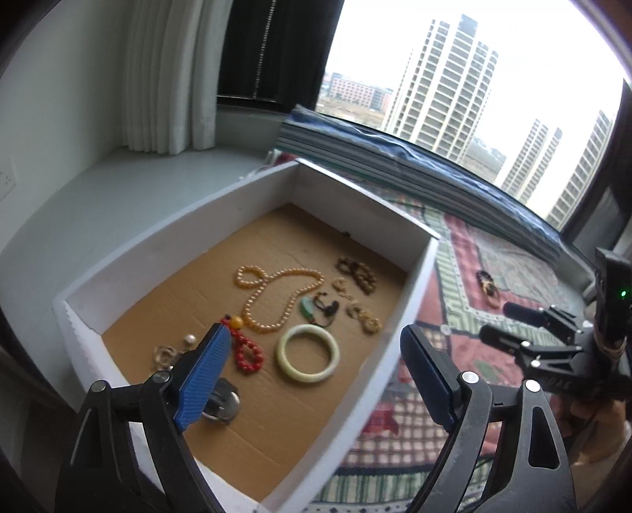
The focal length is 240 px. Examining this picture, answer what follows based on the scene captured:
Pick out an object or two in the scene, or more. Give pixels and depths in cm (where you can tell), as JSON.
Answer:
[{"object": "watch", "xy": [221, 402], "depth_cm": 21.6}, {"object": "red bead strand", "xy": [247, 351]}, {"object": "dark cord", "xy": [320, 310]}, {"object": "white box", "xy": [415, 276]}, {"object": "pale green bangle", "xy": [308, 353]}, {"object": "long pearl necklace", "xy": [276, 296]}]

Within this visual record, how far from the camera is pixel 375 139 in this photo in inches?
24.98

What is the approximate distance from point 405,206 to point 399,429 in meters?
0.55

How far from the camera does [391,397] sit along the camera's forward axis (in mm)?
273

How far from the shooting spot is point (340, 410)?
0.729 feet

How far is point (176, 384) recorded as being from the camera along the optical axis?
66mm

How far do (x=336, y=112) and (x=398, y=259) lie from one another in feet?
1.90

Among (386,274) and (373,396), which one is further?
(386,274)

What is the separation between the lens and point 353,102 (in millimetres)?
685

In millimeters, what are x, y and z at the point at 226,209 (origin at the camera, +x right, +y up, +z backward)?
(-135, 81, -356)

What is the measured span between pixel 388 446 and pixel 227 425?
18.8cm

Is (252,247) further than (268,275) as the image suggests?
Yes

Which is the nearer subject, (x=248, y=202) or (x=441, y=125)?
(x=248, y=202)

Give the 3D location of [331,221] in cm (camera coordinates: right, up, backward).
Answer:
(3.4, 7.9, -48.5)

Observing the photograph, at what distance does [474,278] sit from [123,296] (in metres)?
0.69

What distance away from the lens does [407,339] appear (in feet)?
0.35

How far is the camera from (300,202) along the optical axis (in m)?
0.50

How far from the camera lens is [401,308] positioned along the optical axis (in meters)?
0.29
